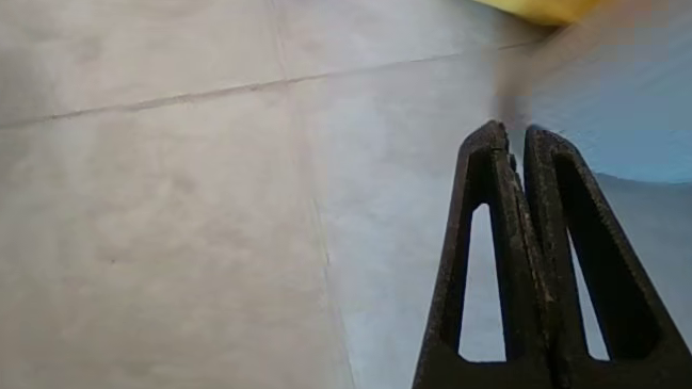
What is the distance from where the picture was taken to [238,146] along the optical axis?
0.72 m

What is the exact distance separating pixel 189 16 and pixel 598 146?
1.417ft

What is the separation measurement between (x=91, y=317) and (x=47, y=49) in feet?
0.86

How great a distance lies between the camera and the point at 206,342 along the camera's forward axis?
703mm

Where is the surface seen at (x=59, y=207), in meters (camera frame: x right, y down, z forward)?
(-0.265, 0.011, 0.700)

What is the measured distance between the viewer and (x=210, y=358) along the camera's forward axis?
2.303 feet

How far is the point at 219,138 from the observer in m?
0.72

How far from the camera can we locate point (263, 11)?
73.3cm

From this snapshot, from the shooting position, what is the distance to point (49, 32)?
2.369ft

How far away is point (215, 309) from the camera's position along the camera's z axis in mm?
707

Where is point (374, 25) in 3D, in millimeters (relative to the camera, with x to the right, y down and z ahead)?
(32, -183, 740)

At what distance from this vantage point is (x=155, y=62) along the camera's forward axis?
0.72m

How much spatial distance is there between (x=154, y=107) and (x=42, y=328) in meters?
0.23

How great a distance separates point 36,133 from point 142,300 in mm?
188

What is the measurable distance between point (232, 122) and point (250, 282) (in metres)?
0.16

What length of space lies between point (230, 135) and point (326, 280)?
17.7 cm

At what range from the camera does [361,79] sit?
2.416ft

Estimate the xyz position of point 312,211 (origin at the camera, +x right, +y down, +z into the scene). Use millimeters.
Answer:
(-32, 17, 723)
